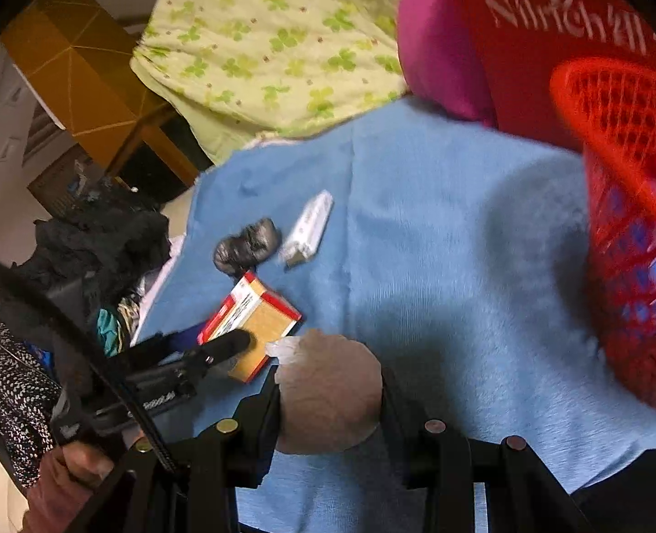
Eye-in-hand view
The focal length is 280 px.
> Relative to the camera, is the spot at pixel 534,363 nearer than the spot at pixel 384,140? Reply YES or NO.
YES
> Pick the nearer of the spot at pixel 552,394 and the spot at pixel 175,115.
spot at pixel 552,394
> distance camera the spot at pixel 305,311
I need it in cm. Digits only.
26.3
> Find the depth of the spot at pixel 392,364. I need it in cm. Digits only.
18.3
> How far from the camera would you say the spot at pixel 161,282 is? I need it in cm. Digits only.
67.7
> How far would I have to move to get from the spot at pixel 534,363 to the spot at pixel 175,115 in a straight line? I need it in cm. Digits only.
134.2
